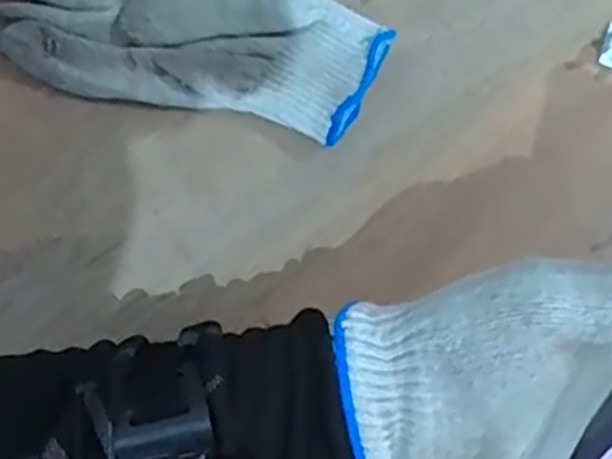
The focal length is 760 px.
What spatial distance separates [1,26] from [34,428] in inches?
8.80

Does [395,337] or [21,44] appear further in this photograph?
[21,44]

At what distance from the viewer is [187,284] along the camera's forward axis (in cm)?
36.7

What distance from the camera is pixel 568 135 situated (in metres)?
0.416

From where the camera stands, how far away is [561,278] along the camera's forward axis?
0.868 feet

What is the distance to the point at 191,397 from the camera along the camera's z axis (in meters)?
0.282

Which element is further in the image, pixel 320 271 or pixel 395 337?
pixel 320 271

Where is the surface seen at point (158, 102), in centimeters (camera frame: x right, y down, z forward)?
(-7.8, -6.7, 39.5)

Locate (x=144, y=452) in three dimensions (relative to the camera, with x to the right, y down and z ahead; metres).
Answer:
(-0.058, 0.080, 0.275)

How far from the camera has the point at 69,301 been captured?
1.185 feet

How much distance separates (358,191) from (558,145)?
11.3 centimetres

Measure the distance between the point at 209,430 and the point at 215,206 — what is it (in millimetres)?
132

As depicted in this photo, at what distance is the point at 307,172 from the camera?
391mm

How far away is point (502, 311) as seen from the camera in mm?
265

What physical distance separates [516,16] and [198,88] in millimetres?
188

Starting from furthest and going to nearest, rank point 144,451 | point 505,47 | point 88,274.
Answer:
point 505,47
point 88,274
point 144,451

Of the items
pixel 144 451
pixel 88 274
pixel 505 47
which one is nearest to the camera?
pixel 144 451

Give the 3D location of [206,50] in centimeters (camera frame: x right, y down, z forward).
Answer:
(-5.4, -9.6, 40.2)

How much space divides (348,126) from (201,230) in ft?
0.309

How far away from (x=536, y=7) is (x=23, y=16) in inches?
11.29

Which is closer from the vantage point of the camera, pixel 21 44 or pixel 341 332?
pixel 341 332

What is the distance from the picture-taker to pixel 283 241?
378 millimetres

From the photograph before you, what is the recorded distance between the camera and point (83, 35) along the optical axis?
398mm
